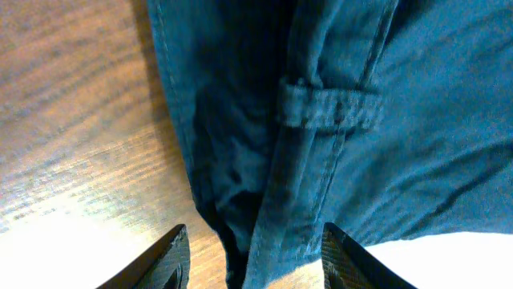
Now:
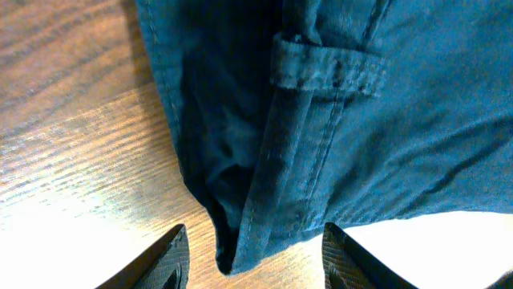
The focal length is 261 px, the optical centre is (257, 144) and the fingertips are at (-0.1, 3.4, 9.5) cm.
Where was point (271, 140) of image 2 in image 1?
[278, 171]
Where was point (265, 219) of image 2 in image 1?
[274, 237]
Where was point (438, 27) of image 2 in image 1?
[431, 65]
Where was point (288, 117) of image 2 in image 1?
[293, 151]
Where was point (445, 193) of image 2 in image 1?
[447, 216]
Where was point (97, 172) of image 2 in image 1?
[116, 200]
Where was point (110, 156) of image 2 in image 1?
[128, 185]
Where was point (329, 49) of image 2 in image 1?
[329, 90]
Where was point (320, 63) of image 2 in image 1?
[321, 103]
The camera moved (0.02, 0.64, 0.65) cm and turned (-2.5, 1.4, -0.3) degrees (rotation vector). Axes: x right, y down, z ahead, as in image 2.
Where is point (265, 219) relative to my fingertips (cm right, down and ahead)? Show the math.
In image 1: (274, 237)
Lens distortion: small
Without the rotation = (274, 237) rotated by (2.5, -1.4, 0.3) degrees = (267, 224)
Parallax in y = 224 - 219 = 5 px, too small to triangulate
Estimated depth: about 10.8 cm
Right of the camera = (x - centre x) * depth / focal length = (265 - 257) * 10.8 / 261 = 0.3 cm
Down from the camera = (y - centre y) * depth / focal length = (219 - 144) * 10.8 / 261 = 3.1 cm
Offset = (right, down, depth) - fingertips = (0.3, 3.1, 10.8) - (-0.1, 3.4, 9.5) = (0.4, -0.3, 1.3) cm
Would the fingertips close on that exact spot? maybe
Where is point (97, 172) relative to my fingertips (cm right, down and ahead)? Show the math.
In image 1: (116, 200)
Lens distortion: small
Without the rotation = (116, 200) rotated by (2.5, -1.4, 0.3) degrees = (109, 188)
Parallax in y = 188 - 172 = 16 px
Pixels from centre = 188 - 144 = 44 px
Depth = (focal length * move down - pixels from centre * move ahead) / parallax = (261 * 0.64 - 44 * 0.65) / 16 = (167.04 - 28.6) / 16 = 138.44 / 16 = 8.7 cm
Right of the camera = (x - centre x) * depth / focal length = (97 - 257) * 8.7 / 261 = -5.3 cm
Down from the camera = (y - centre y) * depth / focal length = (172 - 144) * 8.7 / 261 = 0.9 cm
Offset = (right, down, depth) - fingertips = (-5.3, 0.9, 8.7) - (-0.1, 3.4, 9.5) = (-5.2, -2.5, -0.8) cm
Would the fingertips close on that exact spot? no
